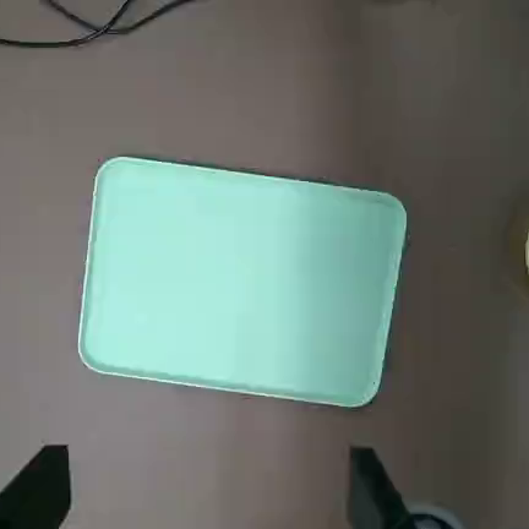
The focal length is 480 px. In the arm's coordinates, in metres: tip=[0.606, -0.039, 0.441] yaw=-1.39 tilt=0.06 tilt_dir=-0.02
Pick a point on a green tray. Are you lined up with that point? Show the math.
Green tray: at (239, 282)
Where the gripper would land: (232, 315)
Offset right in the image: about 0.009 m
Offset up in the image: about 0.041 m
Image right, in the arm's axes = (cos(yaw), sin(yaw)) = (cos(-1.39), sin(-1.39)) = (0.180, -0.984)
Image up, in the arm's axes = (-sin(yaw), cos(yaw)) = (0.984, 0.180)
Move = offset right * image right + offset up * image up = 0.009 * (0.180, -0.984) + 0.041 * (0.984, 0.180) = (0.042, -0.001) m
New position = tip + move = (0.606, -0.039) + (0.042, -0.001) = (0.648, -0.040) m
Distance to move = sqrt(0.042^2 + (-0.001)^2) = 0.042 m
Lined up (within 0.02 m)? 0.042 >= 0.02, so no
